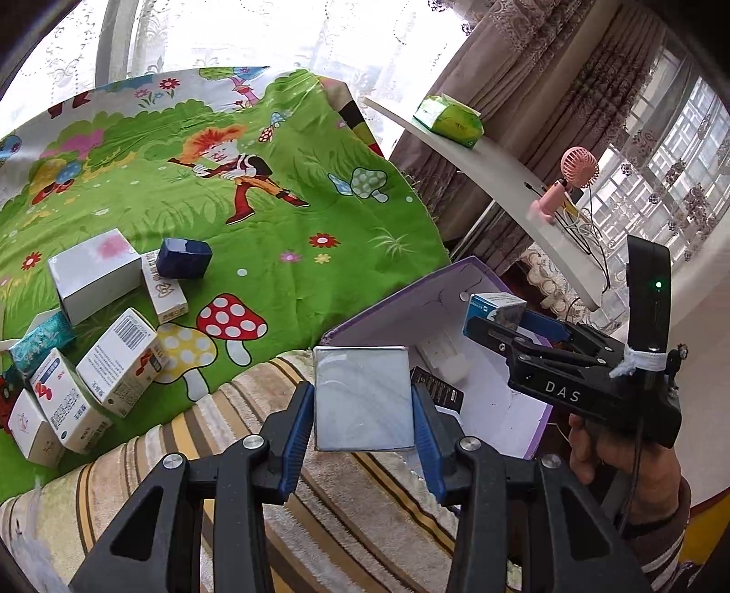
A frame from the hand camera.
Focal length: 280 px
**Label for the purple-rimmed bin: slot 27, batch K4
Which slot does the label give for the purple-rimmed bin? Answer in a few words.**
Slot 27

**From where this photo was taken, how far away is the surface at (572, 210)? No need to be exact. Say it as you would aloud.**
Six hundred fifty-seven millimetres.

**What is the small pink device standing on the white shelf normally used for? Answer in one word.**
Cooling

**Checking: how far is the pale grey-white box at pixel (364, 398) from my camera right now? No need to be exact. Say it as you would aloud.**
One hundred seven millimetres.

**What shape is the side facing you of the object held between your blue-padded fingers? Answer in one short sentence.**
The side facing you is square.

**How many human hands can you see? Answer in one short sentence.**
You can see one human hand.

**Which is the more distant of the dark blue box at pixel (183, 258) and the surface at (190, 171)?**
The surface at (190, 171).

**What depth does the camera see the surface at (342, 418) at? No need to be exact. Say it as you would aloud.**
One hundred four millimetres.

